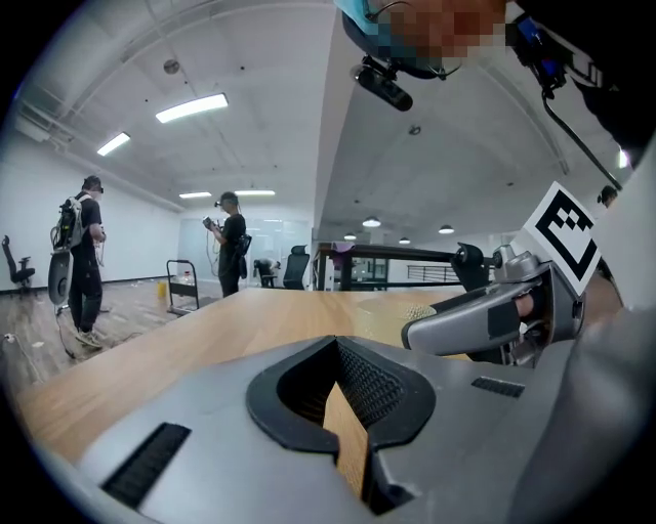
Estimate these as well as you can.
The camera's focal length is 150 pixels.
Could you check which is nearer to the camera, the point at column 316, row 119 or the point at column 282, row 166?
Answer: point at column 316, row 119
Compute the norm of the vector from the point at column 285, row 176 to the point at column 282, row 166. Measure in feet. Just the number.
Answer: 1.7
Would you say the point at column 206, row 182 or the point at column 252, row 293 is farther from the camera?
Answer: point at column 206, row 182
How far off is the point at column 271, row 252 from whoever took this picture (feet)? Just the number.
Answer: 16.9
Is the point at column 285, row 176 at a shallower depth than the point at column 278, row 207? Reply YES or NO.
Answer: YES.
